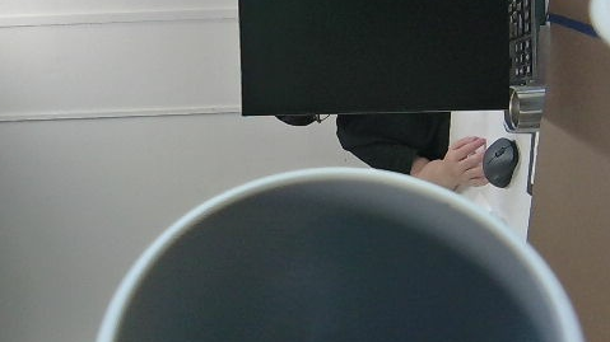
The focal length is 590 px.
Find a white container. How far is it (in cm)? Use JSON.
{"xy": [340, 307], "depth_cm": 14.5}
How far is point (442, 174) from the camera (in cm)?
129.4
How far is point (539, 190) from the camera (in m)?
0.689
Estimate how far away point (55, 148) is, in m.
2.711
